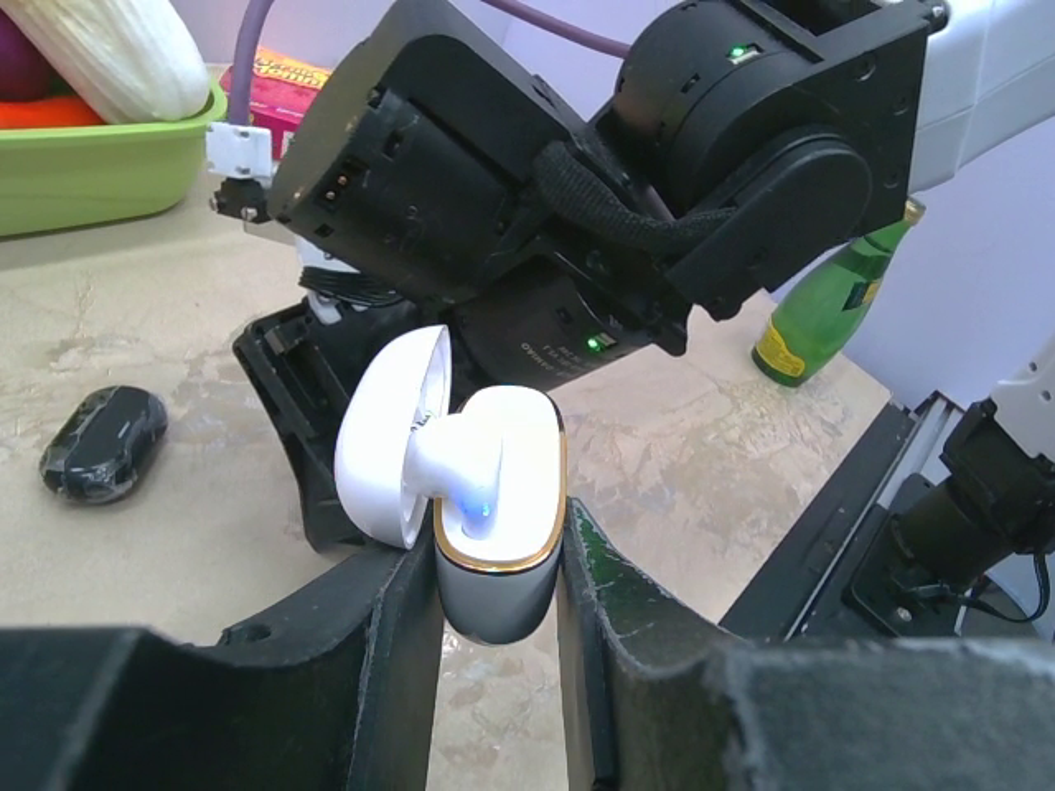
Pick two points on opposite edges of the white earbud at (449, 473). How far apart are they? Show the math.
Real size ≈ 1.5 cm
Opposite edges: (405, 468), (496, 480)
Apparent size = √((496 - 405)² + (480 - 468)²) = 92 px
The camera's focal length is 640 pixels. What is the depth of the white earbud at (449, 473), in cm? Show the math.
Distance from the camera = focal length × real size / apparent size = 640 × 1.5 / 92 = 10.4 cm
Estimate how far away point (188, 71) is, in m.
0.39
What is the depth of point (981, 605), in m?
0.45
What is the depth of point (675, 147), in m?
0.17
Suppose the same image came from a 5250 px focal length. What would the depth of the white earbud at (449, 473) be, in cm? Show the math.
Distance from the camera = focal length × real size / apparent size = 5250 × 1.5 / 92 = 85.6 cm
